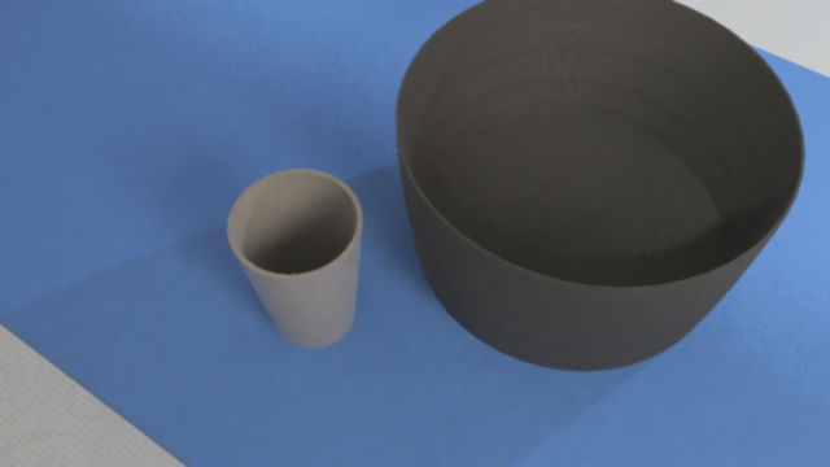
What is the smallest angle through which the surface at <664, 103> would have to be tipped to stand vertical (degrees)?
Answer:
6 degrees
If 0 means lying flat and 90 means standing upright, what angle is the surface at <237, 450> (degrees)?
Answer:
0 degrees
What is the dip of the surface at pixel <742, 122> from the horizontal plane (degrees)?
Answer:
85 degrees
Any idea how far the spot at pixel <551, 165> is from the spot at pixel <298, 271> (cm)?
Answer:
20.4 cm
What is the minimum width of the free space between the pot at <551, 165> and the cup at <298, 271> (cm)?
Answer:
3.0 cm
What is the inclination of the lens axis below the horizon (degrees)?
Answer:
56 degrees
